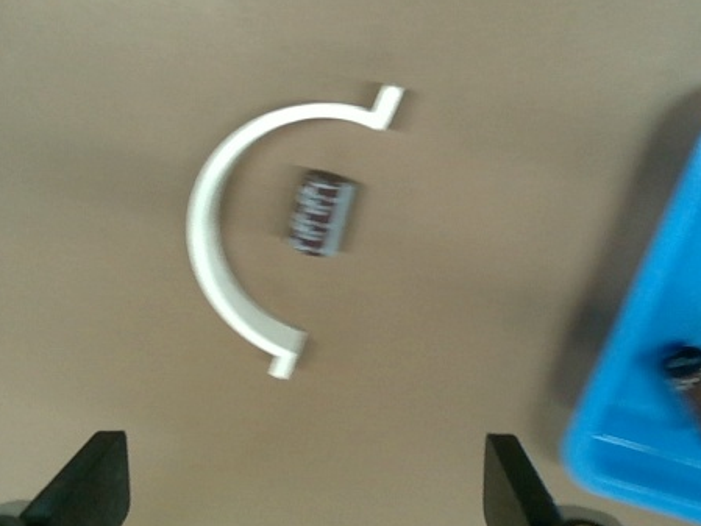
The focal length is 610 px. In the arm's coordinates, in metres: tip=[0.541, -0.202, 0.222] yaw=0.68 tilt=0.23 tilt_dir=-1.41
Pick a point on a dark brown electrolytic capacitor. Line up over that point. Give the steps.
Dark brown electrolytic capacitor: at (693, 375)
Spot straight below the gripper: (368, 232)
Gap right in the picture ≈ 0.195 m
Gap up in the picture ≈ -0.080 m
Picture right, in the arm's axes = (cos(yaw), sin(yaw)) = (cos(0.68), sin(0.68)) = (0.778, 0.629)
Picture up, in the arm's axes = (-sin(yaw), cos(yaw)) = (-0.629, 0.778)
Move = gap right × picture right + gap up × picture up = 0.195 × (0.778, 0.629) + (-0.080) × (-0.629, 0.778) = (0.202, 0.060) m
New position = tip + move = (0.541, -0.202) + (0.202, 0.060) = (0.743, -0.142) m
Length of the move = √(0.202² + 0.060²) = 0.211 m
Lined up already (within 0.02 m)? 0.211 ≥ 0.02, so no
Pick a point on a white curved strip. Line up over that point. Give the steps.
White curved strip: at (250, 320)
Spot straight below the gripper: (368, 232)
Gap right in the picture ≈ -0.076 m
Gap up in the picture ≈ -0.056 m
Picture right, in the arm's axes = (cos(yaw), sin(yaw)) = (cos(0.68), sin(0.68)) = (0.778, 0.629)
Picture up, in the arm's axes = (-sin(yaw), cos(yaw)) = (-0.629, 0.778)
Move = gap right × picture right + gap up × picture up = -0.076 × (0.778, 0.629) + (-0.056) × (-0.629, 0.778) = (-0.024, -0.091) m
New position = tip + move = (0.541, -0.202) + (-0.024, -0.091) = (0.517, -0.293) m
Length of the move = √((-0.024)² + (-0.091)²) = 0.094 m
Lined up already (within 0.02 m)? 0.094 ≥ 0.02, so no
